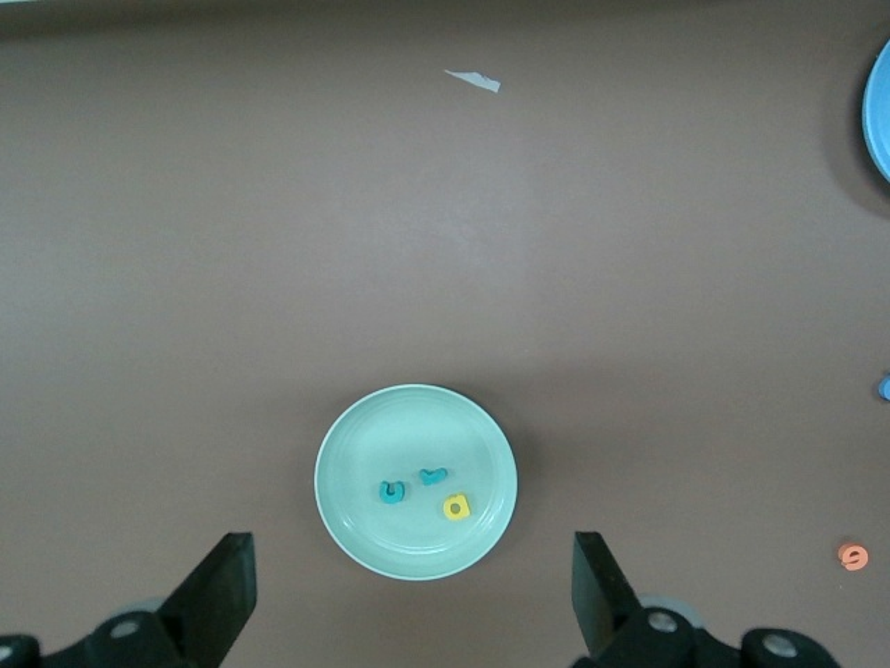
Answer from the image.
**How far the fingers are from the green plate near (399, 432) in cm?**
About 38.2 centimeters

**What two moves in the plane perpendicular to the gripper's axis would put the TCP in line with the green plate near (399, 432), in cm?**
Left 4.0 centimeters, then down 6.3 centimeters

